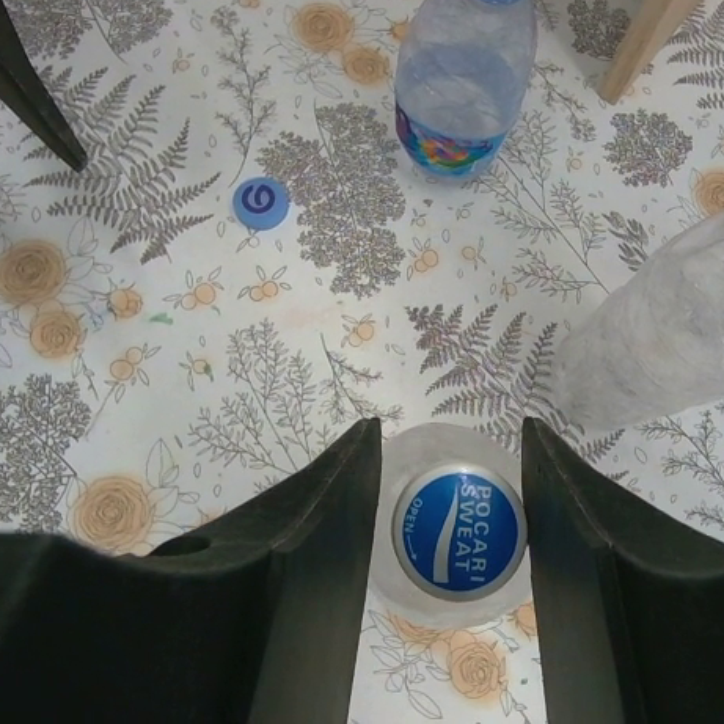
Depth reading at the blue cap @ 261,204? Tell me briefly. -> Somewhere near 0.362 m.
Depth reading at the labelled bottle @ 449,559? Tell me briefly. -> Somewhere near 0.122 m.
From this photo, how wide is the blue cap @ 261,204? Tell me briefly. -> 0.033 m, roughly.
